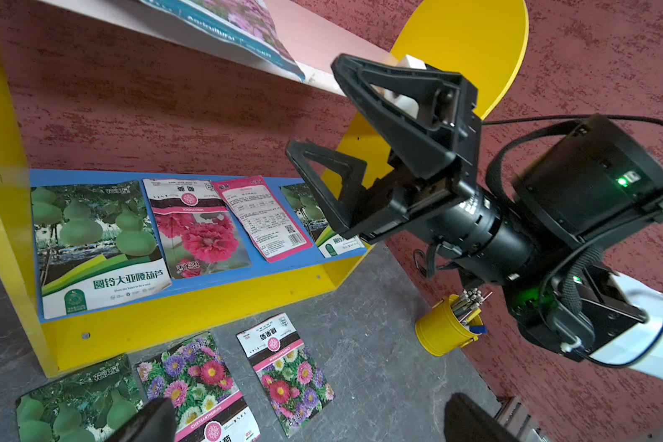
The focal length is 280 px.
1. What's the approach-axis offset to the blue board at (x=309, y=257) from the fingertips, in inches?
about 14.3 inches
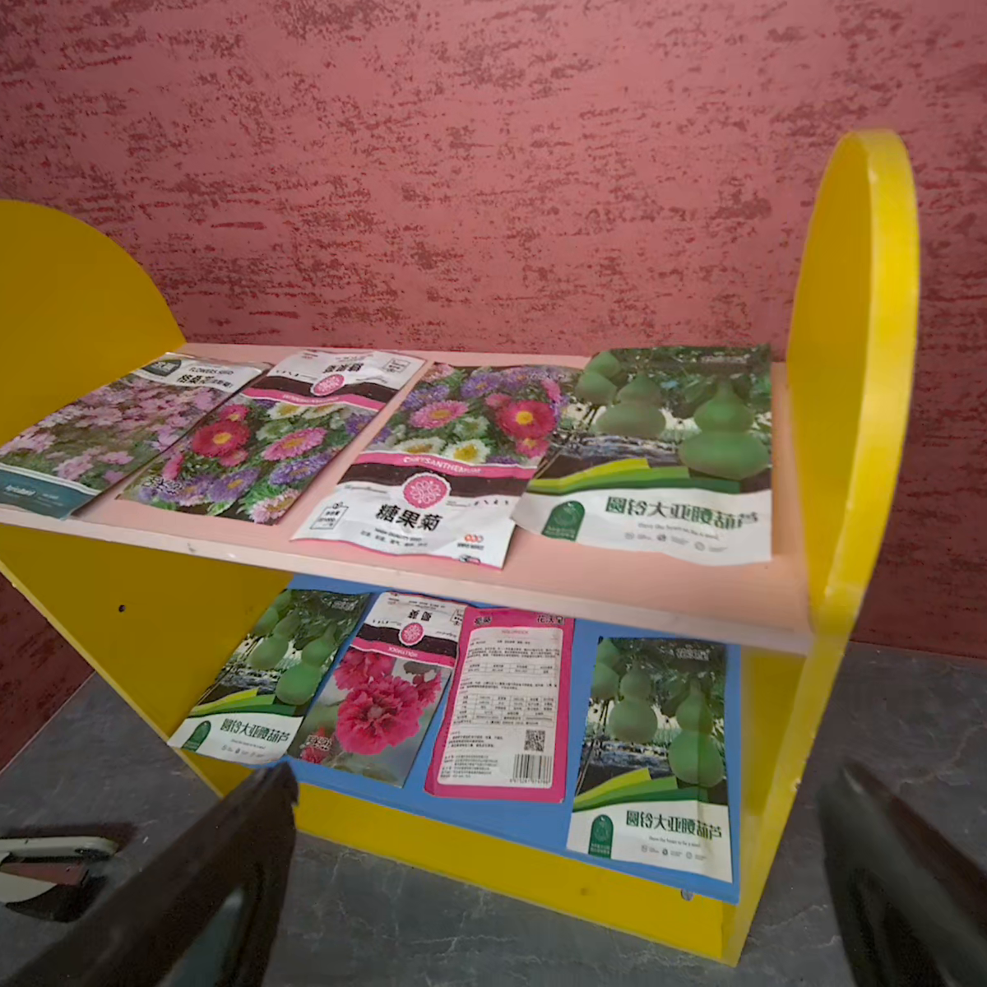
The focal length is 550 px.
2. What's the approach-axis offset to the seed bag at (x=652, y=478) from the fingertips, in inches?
about 7.3 inches
